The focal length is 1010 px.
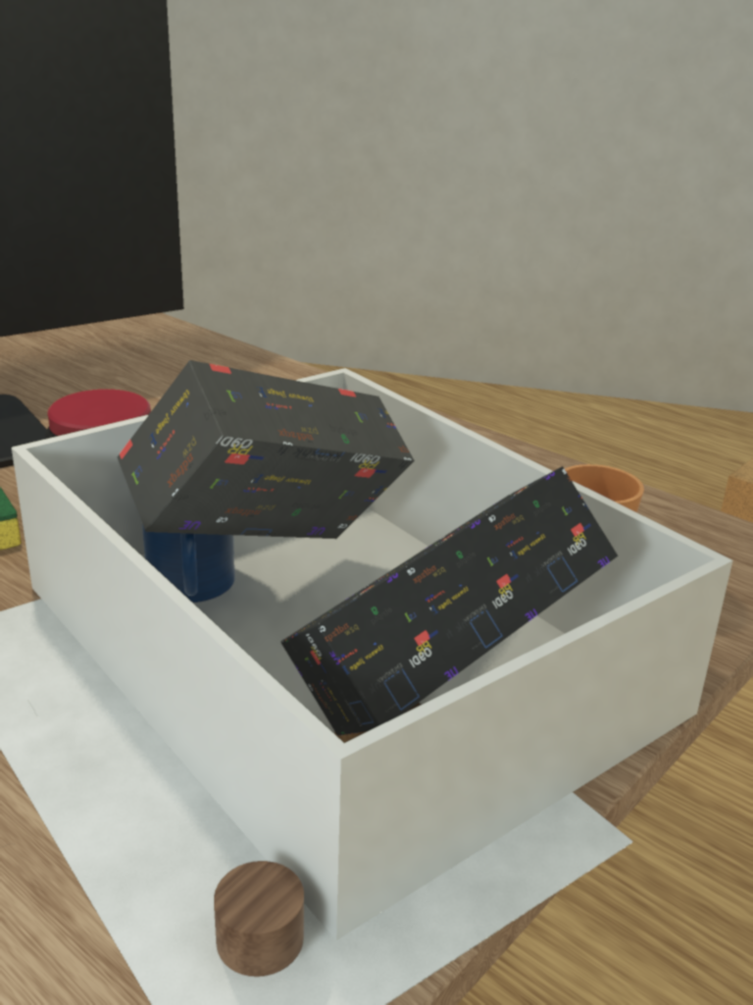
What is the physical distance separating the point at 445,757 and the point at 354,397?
31.4 cm

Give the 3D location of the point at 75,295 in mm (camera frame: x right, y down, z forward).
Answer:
(-305, -209, 1018)

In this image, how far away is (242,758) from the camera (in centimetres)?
54.2

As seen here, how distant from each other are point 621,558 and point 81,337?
2.843ft

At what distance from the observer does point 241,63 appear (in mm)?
2970

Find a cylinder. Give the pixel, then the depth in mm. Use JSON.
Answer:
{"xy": [259, 918], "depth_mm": 483}

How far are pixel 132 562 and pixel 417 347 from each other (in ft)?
8.939

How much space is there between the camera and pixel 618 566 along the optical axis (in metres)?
0.688

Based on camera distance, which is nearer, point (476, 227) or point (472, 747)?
point (472, 747)

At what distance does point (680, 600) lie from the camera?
0.598 m

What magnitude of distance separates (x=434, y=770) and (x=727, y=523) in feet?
1.701

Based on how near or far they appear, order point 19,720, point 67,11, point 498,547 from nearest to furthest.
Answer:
point 498,547, point 19,720, point 67,11

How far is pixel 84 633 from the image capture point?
2.317 ft

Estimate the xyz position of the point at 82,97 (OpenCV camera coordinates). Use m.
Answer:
(-0.276, -0.380, 0.945)

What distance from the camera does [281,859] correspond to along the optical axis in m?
0.536

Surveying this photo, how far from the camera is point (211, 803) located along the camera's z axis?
23.18 inches

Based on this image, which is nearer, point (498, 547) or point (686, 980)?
point (498, 547)

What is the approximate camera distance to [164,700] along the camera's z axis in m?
0.615
